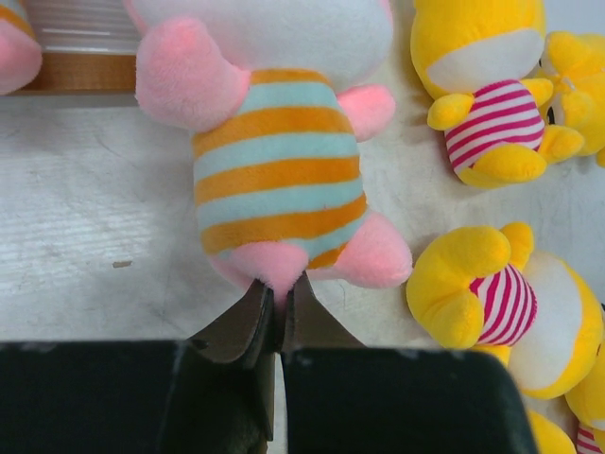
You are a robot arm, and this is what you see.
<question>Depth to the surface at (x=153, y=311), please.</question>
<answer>0.227 meters.</answer>
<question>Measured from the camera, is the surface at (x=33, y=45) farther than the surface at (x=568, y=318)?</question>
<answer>Nope.</answer>
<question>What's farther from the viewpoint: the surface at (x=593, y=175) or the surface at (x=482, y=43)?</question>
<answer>The surface at (x=593, y=175).</answer>
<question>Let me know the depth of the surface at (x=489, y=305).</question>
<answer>0.260 meters.</answer>
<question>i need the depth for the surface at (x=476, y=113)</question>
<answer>0.296 meters.</answer>
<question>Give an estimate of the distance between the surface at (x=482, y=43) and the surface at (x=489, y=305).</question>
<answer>0.193 meters.</answer>
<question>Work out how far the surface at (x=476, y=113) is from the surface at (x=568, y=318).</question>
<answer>0.174 meters.</answer>
